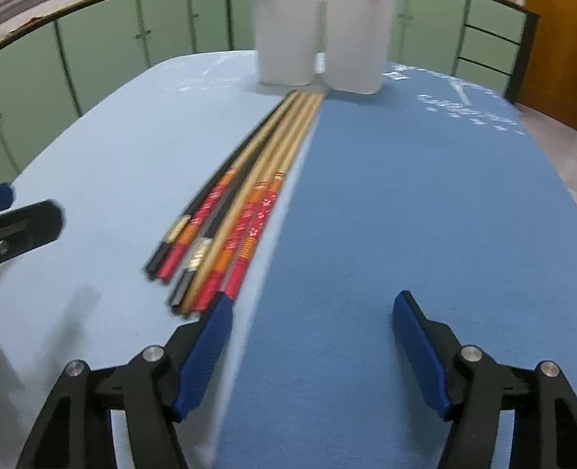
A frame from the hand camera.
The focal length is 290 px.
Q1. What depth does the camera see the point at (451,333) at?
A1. 79 mm

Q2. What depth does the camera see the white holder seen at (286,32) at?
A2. 246 mm

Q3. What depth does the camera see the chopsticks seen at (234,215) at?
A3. 159 mm

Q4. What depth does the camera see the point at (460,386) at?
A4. 59 mm

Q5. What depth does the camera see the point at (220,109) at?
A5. 260 mm

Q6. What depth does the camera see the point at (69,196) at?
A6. 188 mm

